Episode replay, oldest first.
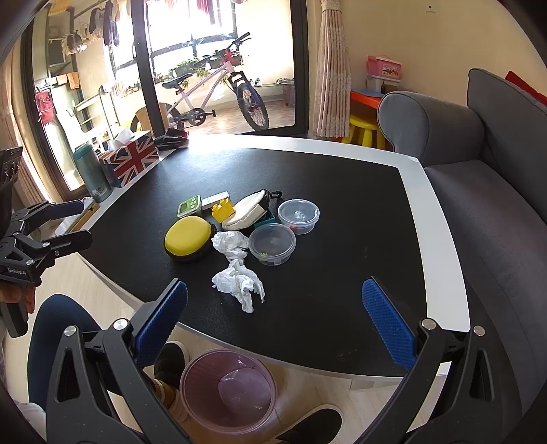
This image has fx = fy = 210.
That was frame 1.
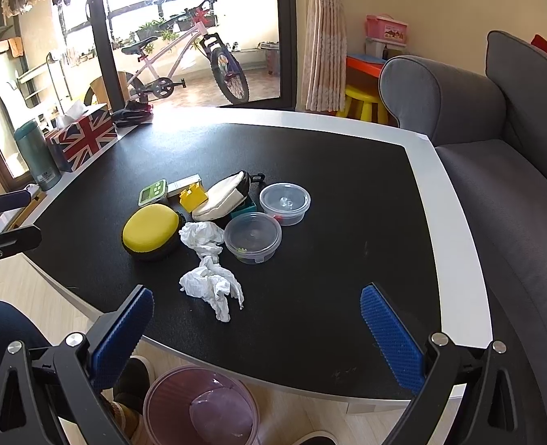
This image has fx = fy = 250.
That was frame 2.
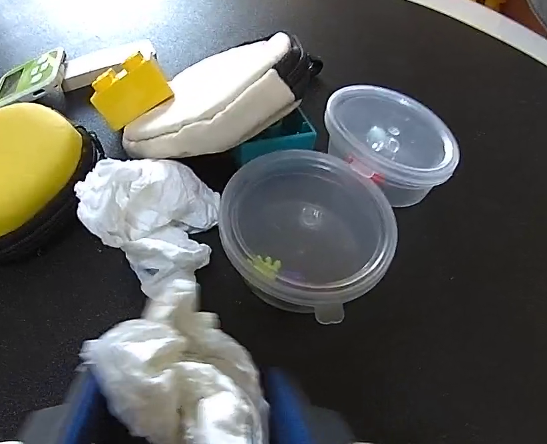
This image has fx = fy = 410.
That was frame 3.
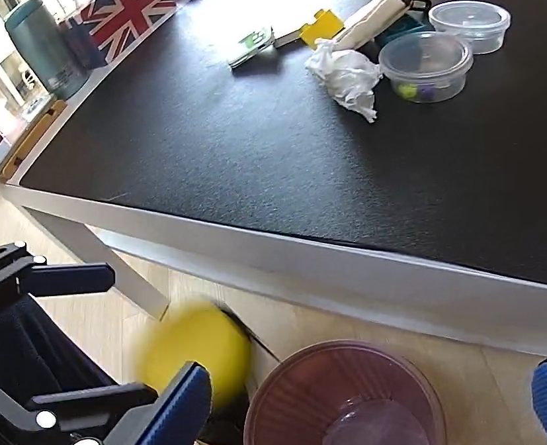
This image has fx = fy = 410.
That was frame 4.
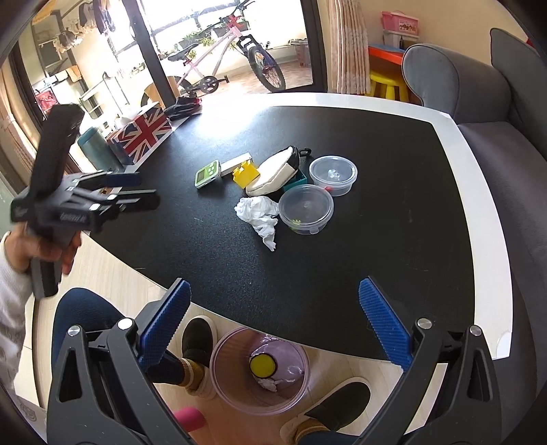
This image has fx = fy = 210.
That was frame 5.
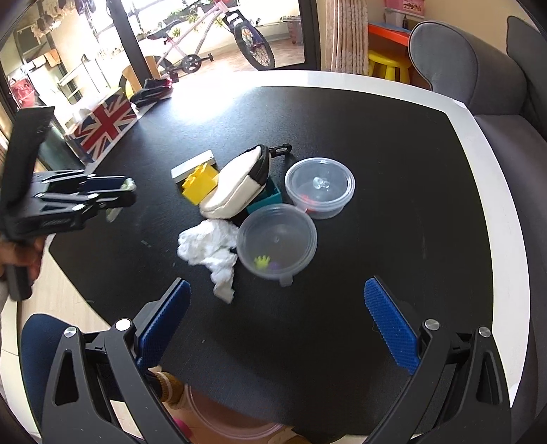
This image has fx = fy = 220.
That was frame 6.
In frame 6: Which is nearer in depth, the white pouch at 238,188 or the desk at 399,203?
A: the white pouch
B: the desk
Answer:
A
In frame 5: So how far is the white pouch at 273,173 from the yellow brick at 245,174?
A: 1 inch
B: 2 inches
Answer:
B
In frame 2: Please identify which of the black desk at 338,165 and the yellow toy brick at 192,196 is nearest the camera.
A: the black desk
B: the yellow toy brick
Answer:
B
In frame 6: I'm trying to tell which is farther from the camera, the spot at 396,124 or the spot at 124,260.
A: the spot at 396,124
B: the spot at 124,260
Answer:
A
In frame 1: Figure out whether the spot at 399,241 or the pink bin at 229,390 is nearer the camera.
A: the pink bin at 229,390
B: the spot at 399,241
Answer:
B
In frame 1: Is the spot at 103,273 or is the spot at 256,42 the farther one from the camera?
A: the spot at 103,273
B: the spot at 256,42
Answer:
B
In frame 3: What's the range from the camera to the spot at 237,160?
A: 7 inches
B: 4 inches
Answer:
A
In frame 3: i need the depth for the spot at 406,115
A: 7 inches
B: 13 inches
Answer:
A
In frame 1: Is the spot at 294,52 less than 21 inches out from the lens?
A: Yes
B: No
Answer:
B
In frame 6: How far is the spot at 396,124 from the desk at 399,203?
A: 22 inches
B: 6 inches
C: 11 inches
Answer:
B
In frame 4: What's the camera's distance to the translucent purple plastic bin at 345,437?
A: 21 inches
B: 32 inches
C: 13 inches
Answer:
A
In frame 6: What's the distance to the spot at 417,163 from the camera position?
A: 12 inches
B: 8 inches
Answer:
B
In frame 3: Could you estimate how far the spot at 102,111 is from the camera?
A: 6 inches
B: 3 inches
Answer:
A
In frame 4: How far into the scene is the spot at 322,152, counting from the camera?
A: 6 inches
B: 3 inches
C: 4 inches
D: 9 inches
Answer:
D
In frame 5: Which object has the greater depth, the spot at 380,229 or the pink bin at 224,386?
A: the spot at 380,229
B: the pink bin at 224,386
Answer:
B
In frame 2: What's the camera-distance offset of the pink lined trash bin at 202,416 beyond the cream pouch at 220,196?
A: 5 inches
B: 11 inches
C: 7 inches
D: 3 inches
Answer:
C
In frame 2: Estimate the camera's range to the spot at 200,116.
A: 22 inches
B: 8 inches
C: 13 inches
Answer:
A
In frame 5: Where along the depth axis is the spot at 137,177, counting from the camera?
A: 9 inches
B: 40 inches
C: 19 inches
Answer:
A
